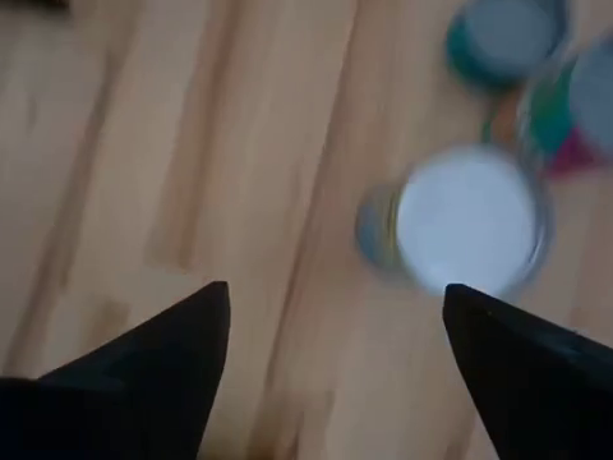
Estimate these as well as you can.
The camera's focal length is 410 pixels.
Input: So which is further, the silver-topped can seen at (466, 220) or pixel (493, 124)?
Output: pixel (493, 124)
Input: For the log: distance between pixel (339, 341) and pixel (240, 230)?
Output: approx. 9.6 cm
